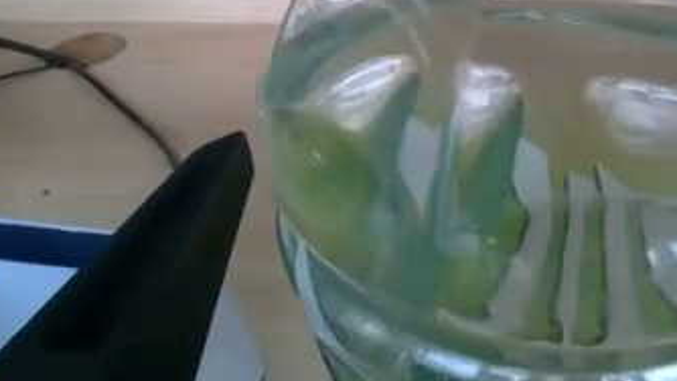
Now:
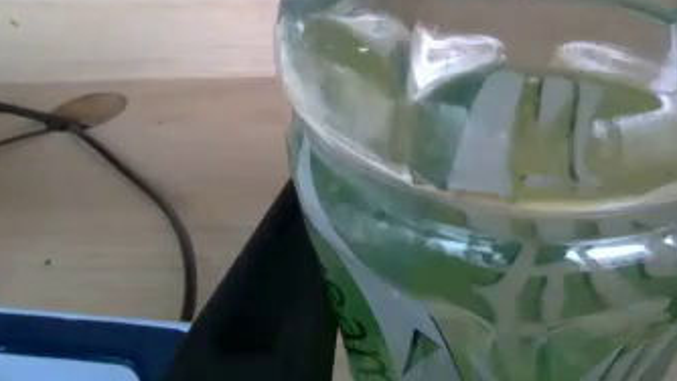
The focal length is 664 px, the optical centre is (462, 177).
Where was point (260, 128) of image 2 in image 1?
[258, 72]
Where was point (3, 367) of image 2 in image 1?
[3, 272]
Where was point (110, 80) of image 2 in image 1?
[109, 21]
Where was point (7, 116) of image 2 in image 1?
[6, 52]
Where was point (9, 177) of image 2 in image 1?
[8, 110]
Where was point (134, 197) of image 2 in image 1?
[132, 134]
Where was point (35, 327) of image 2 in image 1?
[34, 238]
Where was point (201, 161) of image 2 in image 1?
[199, 101]
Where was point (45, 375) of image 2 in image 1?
[44, 282]
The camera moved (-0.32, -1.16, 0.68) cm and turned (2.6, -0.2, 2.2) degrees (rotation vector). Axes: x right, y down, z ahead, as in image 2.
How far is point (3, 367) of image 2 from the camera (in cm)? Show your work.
Match in image 1: (3, 272)
Lens distortion: small
With the camera's turn undone = (3, 272) rotated by (-2.6, 0.2, -2.2) degrees = (7, 320)
Shift in y = 320 − 367 = -47 px
Pixels from centre = 320 − 177 = 143 px
Depth = (focal length × move down − pixels from centre × move ahead) / shift = (664 × (-1.16) − 143 × 0.68) / (-47) = (-770.24 − 97.24) / (-47) = -867.48 / (-47) = 18.5 cm
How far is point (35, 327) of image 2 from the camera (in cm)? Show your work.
Match in image 1: (34, 238)
Lens distortion: small
With the camera's turn undone = (34, 238) rotated by (-2.6, 0.2, -2.2) degrees = (38, 285)
Shift in y = 285 − 327 = -42 px
Pixels from centre = 285 − 177 = 108 px
Depth = (focal length × move down − pixels from centre × move ahead) / shift = (664 × (-1.16) − 108 × 0.68) / (-42) = (-770.24 − 73.44) / (-42) = -843.68 / (-42) = 20.1 cm
